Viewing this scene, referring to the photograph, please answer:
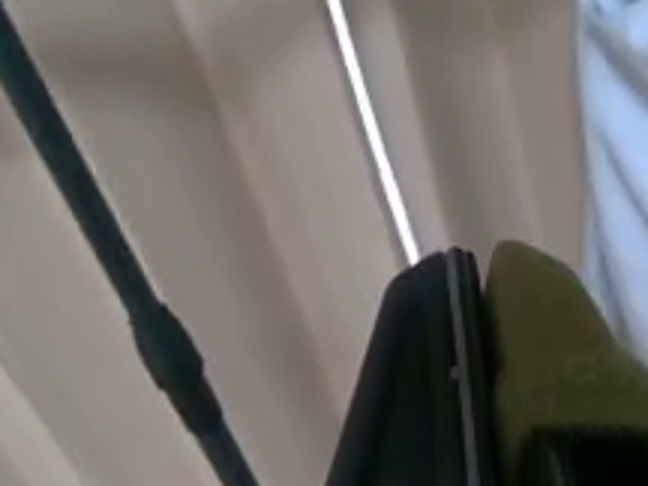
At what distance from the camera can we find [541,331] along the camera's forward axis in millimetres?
92

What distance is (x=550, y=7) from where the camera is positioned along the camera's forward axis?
0.800 meters

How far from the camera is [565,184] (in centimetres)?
89.6

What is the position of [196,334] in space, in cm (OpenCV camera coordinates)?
(-12.3, 9.1, 95.8)

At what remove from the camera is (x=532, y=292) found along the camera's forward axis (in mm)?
98

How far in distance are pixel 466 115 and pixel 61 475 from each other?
0.611 meters

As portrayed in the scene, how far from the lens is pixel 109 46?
784 mm

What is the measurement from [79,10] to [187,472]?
0.551 m

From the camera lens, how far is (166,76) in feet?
2.658

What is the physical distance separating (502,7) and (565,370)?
0.748 metres

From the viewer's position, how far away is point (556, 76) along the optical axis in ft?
2.743

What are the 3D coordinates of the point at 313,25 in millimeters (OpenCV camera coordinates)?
(-8, -163, 767)

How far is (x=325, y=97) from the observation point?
2.643 feet

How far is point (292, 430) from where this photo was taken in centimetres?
106.1

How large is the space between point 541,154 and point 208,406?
41.3 centimetres

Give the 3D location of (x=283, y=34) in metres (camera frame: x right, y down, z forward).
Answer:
(-0.031, -0.158, 0.778)
